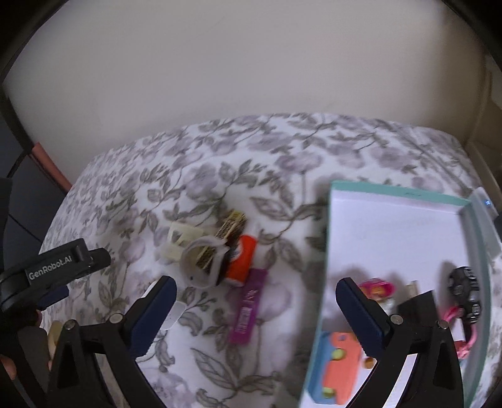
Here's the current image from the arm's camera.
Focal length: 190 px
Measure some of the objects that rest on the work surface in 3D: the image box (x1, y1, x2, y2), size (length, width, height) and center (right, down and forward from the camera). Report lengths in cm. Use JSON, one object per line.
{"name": "orange cylindrical container", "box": [225, 221, 259, 287], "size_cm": [7.1, 1.8, 2.2], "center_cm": [-0.5, 5.2, 19.5]}

